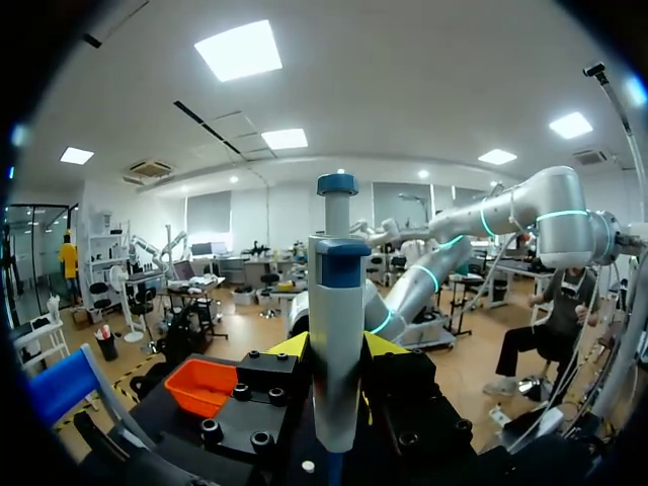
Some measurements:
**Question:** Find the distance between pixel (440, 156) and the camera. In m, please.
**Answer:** 3.34 m

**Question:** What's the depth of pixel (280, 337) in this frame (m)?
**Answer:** 2.40 m

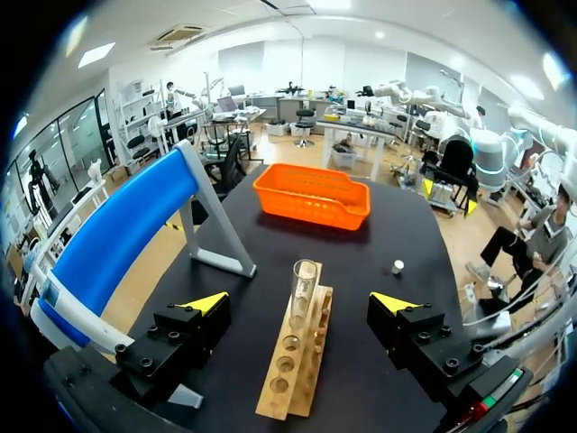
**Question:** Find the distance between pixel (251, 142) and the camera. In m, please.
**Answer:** 2.86 m

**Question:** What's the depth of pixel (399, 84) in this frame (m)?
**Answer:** 1.66 m

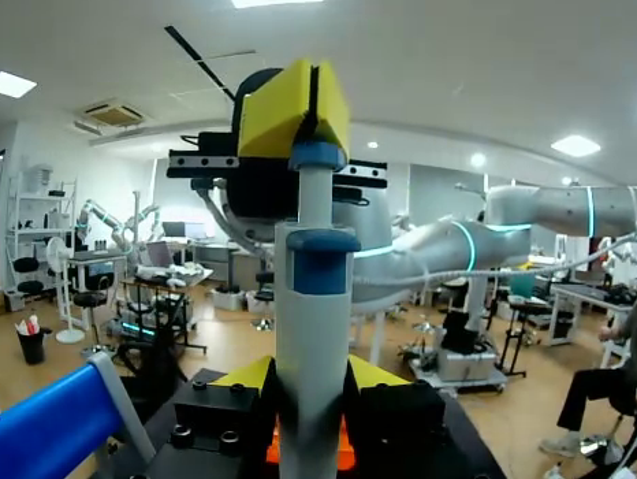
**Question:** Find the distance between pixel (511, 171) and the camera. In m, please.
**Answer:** 4.44 m

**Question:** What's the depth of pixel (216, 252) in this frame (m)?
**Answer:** 5.25 m

